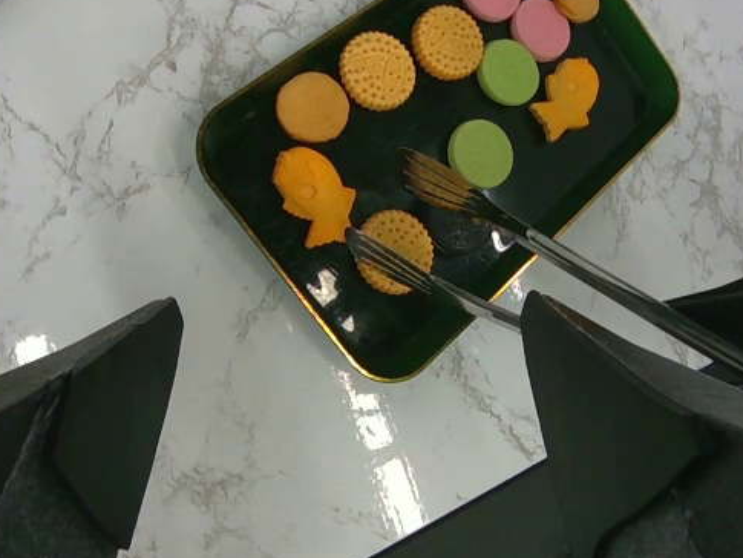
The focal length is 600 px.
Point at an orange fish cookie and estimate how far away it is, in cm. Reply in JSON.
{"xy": [313, 192], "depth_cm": 32.9}
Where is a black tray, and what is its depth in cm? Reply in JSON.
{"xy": [388, 334], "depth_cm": 35.1}
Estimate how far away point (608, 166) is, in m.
0.409
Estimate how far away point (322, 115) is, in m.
0.344
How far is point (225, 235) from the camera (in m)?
0.331
